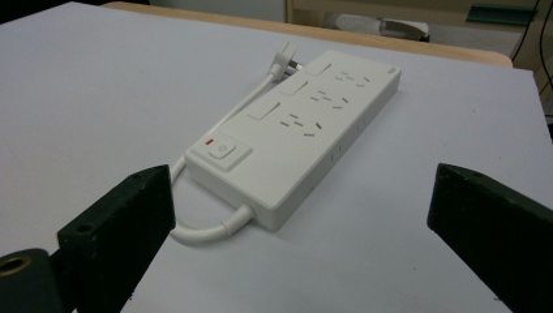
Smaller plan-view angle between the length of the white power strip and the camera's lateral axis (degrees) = 52
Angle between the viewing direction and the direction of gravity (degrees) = 46
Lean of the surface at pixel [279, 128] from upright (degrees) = 89
